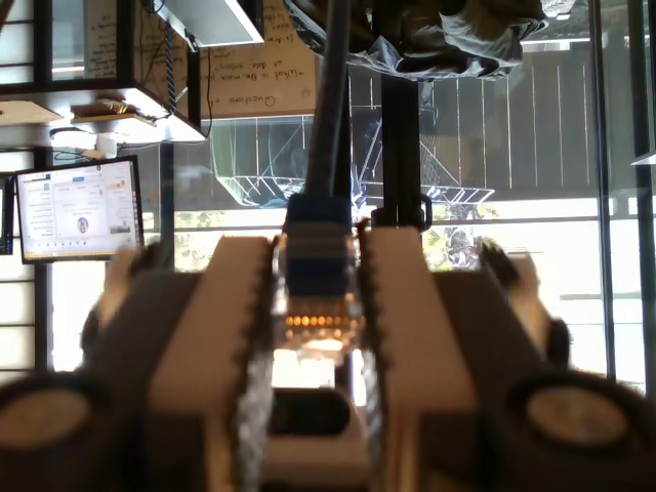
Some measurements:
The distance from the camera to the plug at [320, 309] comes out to 10.3 centimetres.
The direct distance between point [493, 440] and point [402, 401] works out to 1.0 centimetres.
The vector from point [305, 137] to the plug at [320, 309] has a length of 290.3 centimetres.
